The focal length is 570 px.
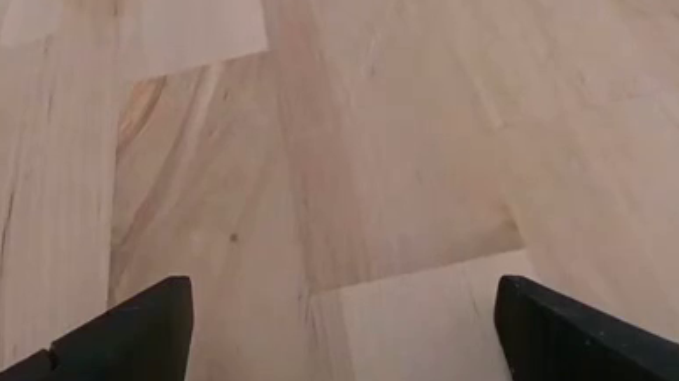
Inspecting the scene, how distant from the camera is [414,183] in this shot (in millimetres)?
134

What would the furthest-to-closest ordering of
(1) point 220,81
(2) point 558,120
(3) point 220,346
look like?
(1) point 220,81
(2) point 558,120
(3) point 220,346

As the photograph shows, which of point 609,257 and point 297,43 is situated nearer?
point 609,257

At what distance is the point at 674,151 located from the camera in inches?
5.12

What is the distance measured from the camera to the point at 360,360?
11.2 cm

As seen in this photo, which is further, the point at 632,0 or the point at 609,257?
the point at 632,0

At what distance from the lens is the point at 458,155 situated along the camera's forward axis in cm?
13.7

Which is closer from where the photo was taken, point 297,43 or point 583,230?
point 583,230

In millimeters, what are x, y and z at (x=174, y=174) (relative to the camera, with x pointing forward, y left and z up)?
(144, 43, 4)

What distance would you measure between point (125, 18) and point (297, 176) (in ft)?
0.30

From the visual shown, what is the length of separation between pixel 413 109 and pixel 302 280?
5.3cm

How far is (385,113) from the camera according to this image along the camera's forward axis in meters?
0.15

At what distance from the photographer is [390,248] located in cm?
12.5

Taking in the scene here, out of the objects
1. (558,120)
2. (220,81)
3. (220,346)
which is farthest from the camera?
(220,81)

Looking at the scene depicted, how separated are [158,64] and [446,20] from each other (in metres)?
0.09

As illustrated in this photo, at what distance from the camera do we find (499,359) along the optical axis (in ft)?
0.36

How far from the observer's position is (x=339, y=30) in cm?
16.6

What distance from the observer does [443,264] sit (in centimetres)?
12.2

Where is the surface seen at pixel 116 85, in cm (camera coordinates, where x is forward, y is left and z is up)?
(16.6, 6.7, 3.1)

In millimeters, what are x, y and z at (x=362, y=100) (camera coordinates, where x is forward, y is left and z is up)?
(150, -6, 23)

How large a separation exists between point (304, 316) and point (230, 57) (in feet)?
0.28

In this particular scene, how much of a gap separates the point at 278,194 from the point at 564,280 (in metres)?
0.07

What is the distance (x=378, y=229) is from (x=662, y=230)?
58mm
